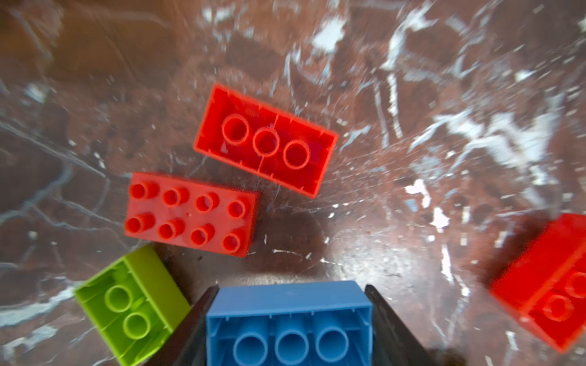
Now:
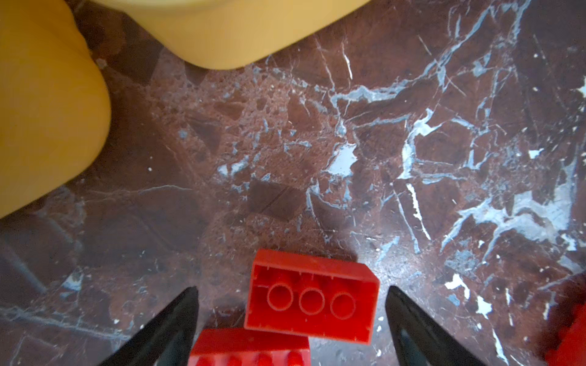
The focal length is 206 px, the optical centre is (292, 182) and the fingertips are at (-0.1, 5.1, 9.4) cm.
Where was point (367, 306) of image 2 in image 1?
[320, 161]
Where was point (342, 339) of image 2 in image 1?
[289, 186]
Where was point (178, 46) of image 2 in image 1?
out of view
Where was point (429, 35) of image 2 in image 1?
out of view
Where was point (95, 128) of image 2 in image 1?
out of view
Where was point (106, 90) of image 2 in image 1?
out of view
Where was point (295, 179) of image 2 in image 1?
[278, 42]
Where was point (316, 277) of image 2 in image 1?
[274, 118]
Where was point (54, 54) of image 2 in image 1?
out of view
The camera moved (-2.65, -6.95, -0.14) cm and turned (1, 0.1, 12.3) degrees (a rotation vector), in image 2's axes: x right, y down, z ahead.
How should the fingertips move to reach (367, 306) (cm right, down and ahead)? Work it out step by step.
Same point in image 1: (320, 161)
Lens distortion: small
With the camera's turn undone = (320, 161) rotated by (-1, -0.1, -12.3) degrees = (315, 159)
Shift in y = 159 - 306 = -147 px
Pixels from centre = 159 - 182 = -23 px
Depth = (focal length * move down - pixels from centre * move ahead) / shift = (206 * (-6.95) - (-23) * (-0.14)) / (-147) = (-1431.7 - 3.22) / (-147) = -1434.92 / (-147) = 9.8 cm
Right of the camera ~ 3.6 cm
Down from the camera ~ 5.5 cm
From the fingertips = (right, down, depth) - fingertips = (3.6, 5.5, 9.8) - (-0.1, 5.1, 9.4) = (3.7, 0.4, 0.4) cm
Between the fingers? maybe
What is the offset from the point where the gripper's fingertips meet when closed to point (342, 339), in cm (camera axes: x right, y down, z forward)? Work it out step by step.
Same point in image 1: (289, 186)
Lens distortion: small
With the camera's turn undone = (289, 186) rotated by (-1, -0.1, -12.3) degrees = (290, 190)
Shift in y = 190 - 339 = -149 px
Pixels from centre = 190 - 182 = 8 px
Depth = (focal length * move down - pixels from centre * move ahead) / shift = (206 * (-6.95) - 8 * (-0.14)) / (-149) = (-1431.7 - (-1.12)) / (-149) = -1430.58 / (-149) = 9.6 cm
Right of the camera ~ 2.4 cm
Down from the camera ~ 6.9 cm
From the fingertips = (right, down, depth) - fingertips = (2.4, 6.9, 9.6) - (-0.1, 5.1, 9.4) = (2.5, 1.8, 0.2) cm
Between the fingers? maybe
